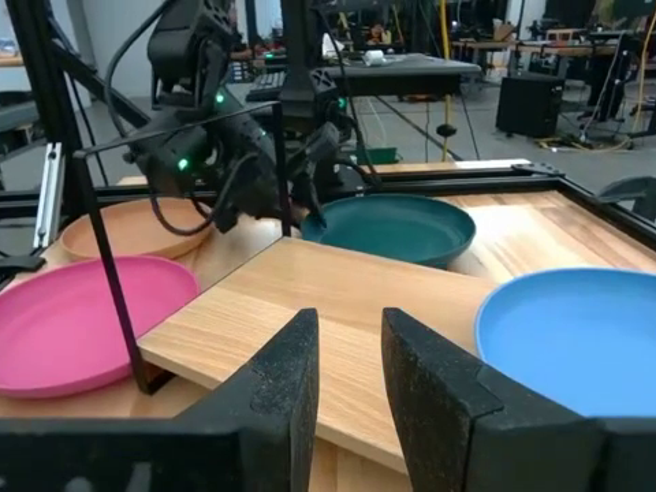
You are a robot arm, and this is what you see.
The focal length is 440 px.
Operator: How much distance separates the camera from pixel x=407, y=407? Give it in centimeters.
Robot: 8.6
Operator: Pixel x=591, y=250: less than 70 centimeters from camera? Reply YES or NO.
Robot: YES
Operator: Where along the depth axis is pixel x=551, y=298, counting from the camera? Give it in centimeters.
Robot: 33.3
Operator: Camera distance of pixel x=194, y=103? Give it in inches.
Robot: 17.1
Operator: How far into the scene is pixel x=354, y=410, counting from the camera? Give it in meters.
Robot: 0.255
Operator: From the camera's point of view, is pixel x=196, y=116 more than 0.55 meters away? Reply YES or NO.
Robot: NO
